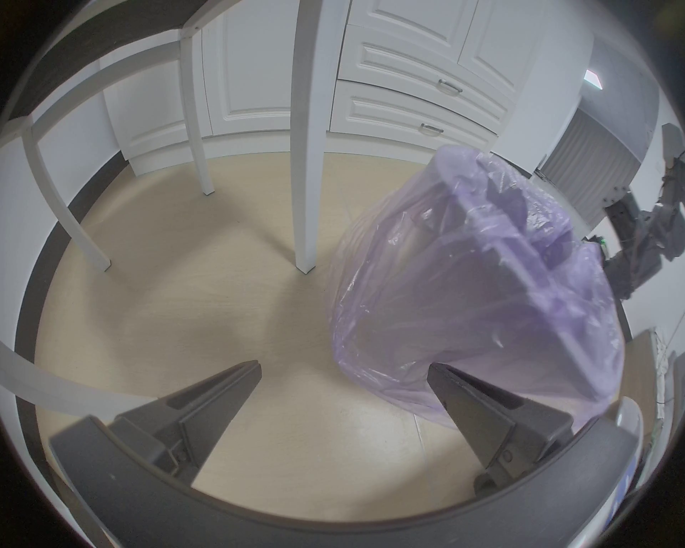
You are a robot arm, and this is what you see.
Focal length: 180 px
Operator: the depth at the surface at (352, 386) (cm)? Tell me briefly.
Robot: The surface at (352, 386) appears at a camera distance of 23.1 cm.
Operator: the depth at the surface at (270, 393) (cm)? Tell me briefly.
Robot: The surface at (270, 393) appears at a camera distance of 20.9 cm.
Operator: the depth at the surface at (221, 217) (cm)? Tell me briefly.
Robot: The surface at (221, 217) appears at a camera distance of 36.5 cm.
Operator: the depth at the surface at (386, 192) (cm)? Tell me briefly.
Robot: The surface at (386, 192) appears at a camera distance of 51.6 cm.
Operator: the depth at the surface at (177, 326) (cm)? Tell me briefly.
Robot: The surface at (177, 326) appears at a camera distance of 22.6 cm.
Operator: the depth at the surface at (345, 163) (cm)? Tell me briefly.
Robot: The surface at (345, 163) appears at a camera distance of 58.6 cm.
